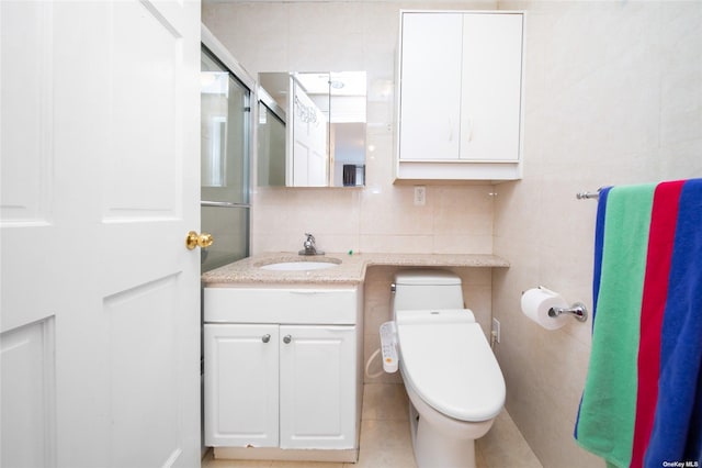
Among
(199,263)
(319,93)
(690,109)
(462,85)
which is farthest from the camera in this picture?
(319,93)

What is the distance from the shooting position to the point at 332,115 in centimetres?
174

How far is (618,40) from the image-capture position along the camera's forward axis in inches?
34.9

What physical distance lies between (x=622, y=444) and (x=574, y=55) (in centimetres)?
122

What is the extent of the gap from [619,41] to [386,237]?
4.17 ft

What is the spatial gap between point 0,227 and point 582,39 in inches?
63.6

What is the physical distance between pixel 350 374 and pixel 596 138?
122 cm

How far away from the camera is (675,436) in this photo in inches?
20.8

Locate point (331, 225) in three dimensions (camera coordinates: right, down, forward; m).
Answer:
(-0.12, -0.05, 1.84)

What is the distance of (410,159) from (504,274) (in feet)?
2.77

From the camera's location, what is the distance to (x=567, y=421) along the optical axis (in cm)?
109

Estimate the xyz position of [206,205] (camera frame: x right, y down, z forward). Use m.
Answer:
(-0.67, -0.13, 1.36)

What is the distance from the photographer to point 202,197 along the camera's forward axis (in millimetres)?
1310

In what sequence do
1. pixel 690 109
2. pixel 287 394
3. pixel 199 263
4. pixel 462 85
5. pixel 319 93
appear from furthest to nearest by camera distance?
pixel 319 93 > pixel 462 85 > pixel 287 394 > pixel 199 263 > pixel 690 109

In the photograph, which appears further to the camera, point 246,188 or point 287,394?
point 246,188

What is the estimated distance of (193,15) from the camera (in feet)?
3.02

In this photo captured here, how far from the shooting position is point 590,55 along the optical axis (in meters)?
1.00

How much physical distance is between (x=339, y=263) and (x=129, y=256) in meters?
1.03

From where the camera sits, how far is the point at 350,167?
1761mm

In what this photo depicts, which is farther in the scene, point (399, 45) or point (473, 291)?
point (473, 291)

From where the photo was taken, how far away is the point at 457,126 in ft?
4.79

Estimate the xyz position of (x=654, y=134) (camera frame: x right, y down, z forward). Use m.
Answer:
(0.80, -0.26, 0.77)
